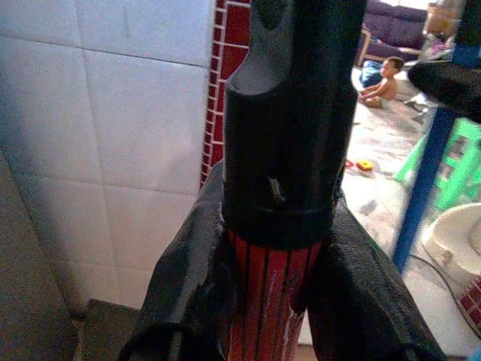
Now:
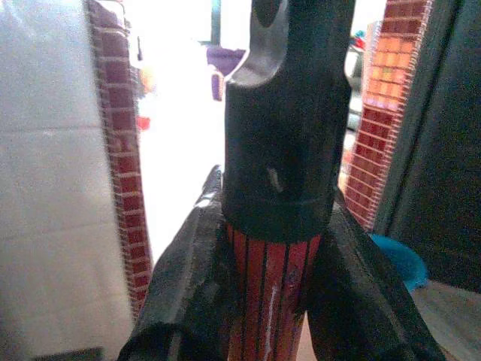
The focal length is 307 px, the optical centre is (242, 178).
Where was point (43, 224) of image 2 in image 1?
[116, 173]
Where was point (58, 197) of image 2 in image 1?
[138, 145]
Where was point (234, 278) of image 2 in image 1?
on the gripper
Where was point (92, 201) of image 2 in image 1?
[179, 163]
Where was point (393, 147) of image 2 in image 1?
out of view
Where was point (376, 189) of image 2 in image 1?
out of view
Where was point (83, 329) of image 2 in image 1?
[142, 292]
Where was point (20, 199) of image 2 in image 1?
[95, 136]
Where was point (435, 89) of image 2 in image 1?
out of view
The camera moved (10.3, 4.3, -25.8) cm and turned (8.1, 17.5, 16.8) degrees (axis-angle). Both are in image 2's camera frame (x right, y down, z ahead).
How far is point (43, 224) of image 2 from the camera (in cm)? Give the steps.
Match in image 1: (116, 173)
Lens distortion: small
Corrected for the turn = (116, 173) rotated by (-8.1, -17.5, -16.8) degrees = (-4, 281)
Disparity in y = 281 − 224 = 57 px
Pixels from centre = 281 − 178 = 103 px
Depth = (focal length × move down − pixels from centre × move ahead) / disparity = (307 × 4.3 − 103 × (-25.8)) / 57 = (1320.1 − (-2657.4)) / 57 = 3977.5 / 57 = 69.8 cm
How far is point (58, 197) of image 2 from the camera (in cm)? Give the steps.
Match in image 1: (138, 145)
Lens distortion: small
Corrected for the turn = (138, 145) rotated by (-8.1, -17.5, -16.8) degrees = (19, 239)
Disparity in y = 239 − 197 = 42 px
Pixels from centre = 239 − 178 = 61 px
Depth = (focal length × move down − pixels from centre × move ahead) / disparity = (307 × 4.3 − 61 × (-25.8)) / 42 = (1320.1 − (-1573.8)) / 42 = 2893.9 / 42 = 68.9 cm
